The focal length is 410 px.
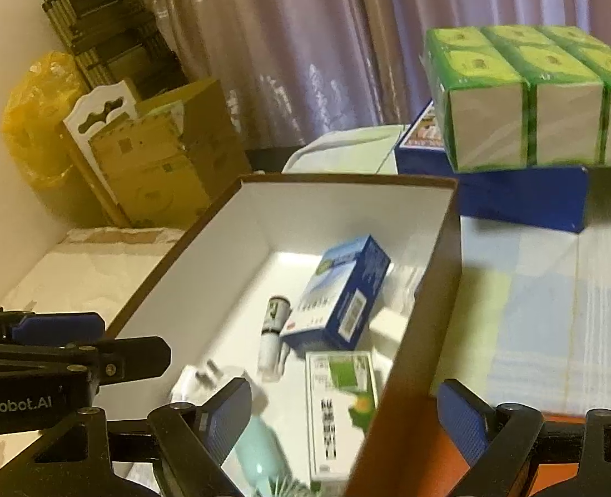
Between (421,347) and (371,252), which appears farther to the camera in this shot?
(371,252)

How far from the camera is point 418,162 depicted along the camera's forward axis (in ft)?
1.545

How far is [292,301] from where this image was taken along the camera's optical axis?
1.506ft

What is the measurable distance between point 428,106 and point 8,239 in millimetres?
1515

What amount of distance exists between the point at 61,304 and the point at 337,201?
1.100 metres

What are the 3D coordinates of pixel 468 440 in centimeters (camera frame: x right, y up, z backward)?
(4.3, -5.1, -9.6)

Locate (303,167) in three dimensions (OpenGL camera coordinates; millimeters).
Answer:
(-5, 135, -686)

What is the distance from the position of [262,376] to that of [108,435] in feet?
1.070

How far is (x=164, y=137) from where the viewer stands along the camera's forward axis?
3.593 ft

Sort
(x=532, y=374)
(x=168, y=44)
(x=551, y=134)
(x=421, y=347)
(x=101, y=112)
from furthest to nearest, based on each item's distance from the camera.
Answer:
(x=168, y=44) > (x=101, y=112) > (x=551, y=134) > (x=532, y=374) > (x=421, y=347)

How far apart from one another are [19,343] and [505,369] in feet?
1.173

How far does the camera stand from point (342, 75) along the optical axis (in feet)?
5.045

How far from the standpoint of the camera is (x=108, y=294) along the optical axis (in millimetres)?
1095

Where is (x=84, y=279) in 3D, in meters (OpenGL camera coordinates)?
(-0.717, -0.085, -1.206)

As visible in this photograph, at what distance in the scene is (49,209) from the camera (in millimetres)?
1445

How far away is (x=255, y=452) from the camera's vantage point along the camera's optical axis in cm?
30.2

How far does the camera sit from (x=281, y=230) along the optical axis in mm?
499

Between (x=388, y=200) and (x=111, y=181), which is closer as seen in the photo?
(x=388, y=200)

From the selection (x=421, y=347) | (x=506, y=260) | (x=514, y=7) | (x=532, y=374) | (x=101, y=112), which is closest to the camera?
(x=421, y=347)

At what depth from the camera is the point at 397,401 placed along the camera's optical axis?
0.237 meters

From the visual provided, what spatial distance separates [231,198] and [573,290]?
1.241ft

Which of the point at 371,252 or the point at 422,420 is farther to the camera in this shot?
the point at 371,252

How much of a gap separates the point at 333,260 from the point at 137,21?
1.788 metres
